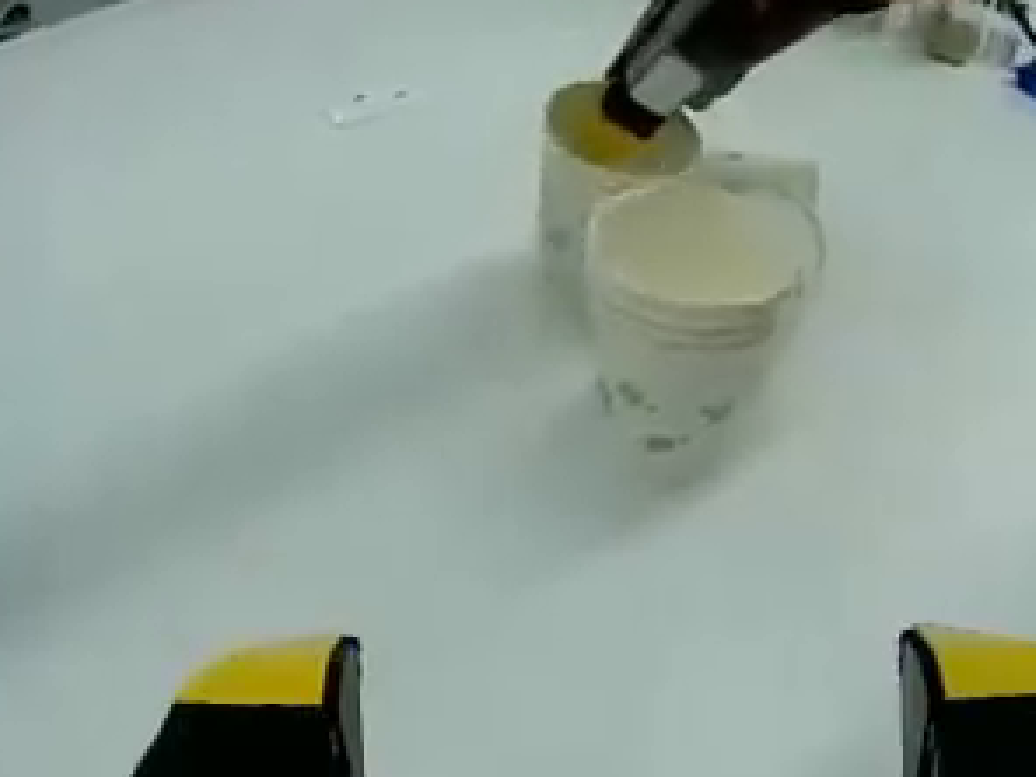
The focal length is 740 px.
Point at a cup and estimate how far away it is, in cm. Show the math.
Location: (698, 271)
Edges: (593, 327), (792, 327)
Size in the image = 792 - 593 = 199 px
True size ≈ 7.3 cm
Depth = focal length · true size / size in the image = 740 · 7.3 / 199 = 27.1 cm
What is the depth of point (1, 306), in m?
0.329
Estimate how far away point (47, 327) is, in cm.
32.1
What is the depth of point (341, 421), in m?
0.306
